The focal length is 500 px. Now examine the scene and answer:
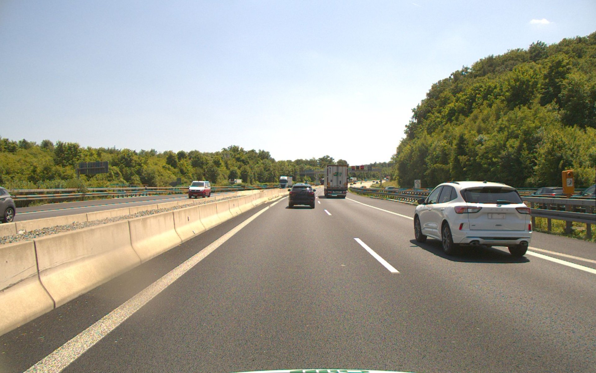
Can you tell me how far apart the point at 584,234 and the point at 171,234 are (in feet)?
45.2

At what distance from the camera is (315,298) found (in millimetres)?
6784

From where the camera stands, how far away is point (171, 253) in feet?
36.7

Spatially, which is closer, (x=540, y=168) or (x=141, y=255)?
(x=141, y=255)

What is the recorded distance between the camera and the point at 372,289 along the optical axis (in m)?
7.58

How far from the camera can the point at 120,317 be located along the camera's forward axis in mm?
5760

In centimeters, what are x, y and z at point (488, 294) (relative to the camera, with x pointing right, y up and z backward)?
(269, -154, -727)

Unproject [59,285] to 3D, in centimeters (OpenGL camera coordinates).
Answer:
(-312, -124, -643)

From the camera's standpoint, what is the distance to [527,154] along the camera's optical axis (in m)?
69.5

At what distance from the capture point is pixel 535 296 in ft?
23.4

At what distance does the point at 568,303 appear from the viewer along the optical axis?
22.0 ft

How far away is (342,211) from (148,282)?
73.9 feet

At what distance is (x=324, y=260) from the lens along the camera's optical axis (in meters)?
10.4

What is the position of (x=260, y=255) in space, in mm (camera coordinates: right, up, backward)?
(-936, -1512, -11119)

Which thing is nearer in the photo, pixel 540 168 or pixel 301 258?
pixel 301 258

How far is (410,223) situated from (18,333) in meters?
17.3

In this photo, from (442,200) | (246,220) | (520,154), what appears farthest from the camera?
(520,154)

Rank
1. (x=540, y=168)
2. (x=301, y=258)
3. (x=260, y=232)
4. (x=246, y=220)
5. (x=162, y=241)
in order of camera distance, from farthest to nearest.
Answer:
(x=540, y=168)
(x=246, y=220)
(x=260, y=232)
(x=162, y=241)
(x=301, y=258)

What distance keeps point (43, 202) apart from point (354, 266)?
118 ft

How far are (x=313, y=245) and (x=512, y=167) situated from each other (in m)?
65.5

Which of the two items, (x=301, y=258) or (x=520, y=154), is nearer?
(x=301, y=258)

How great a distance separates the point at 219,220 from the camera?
1962cm

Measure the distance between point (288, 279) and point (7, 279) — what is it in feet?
13.5
